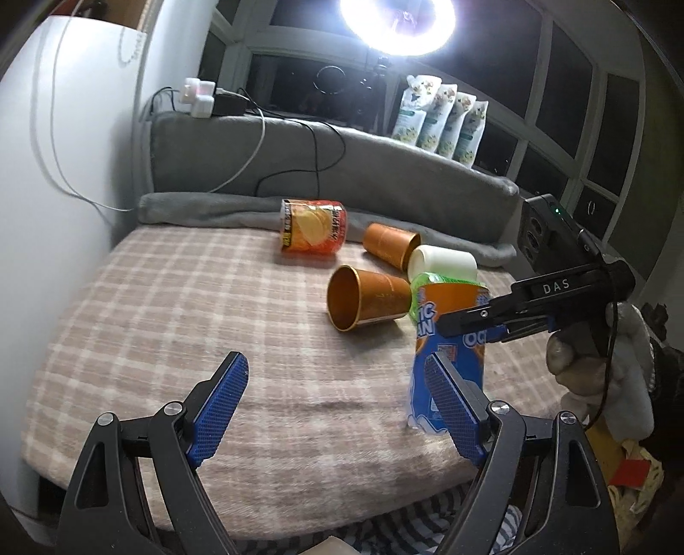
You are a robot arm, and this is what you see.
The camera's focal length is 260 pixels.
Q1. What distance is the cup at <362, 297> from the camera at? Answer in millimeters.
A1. 260 millimeters

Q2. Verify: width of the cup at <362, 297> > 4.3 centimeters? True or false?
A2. true

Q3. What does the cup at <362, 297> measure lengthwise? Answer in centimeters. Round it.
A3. 10 centimeters

